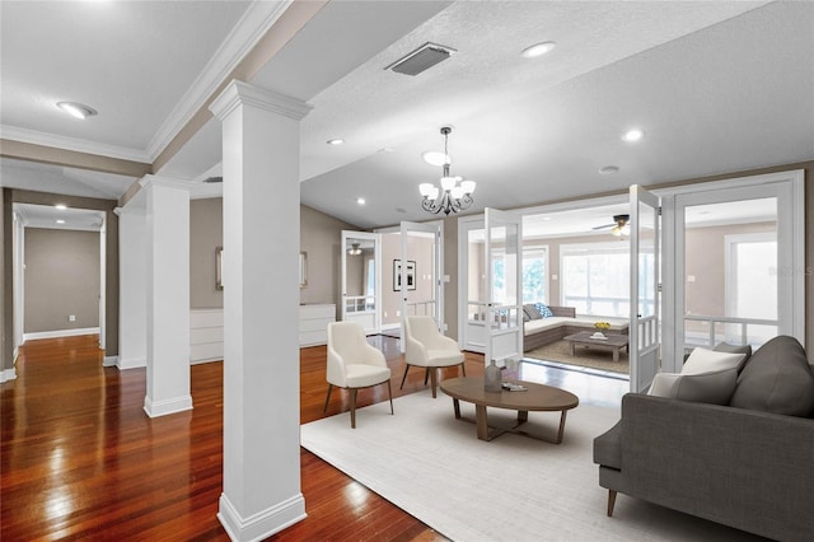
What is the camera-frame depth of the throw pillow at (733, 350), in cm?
259.0
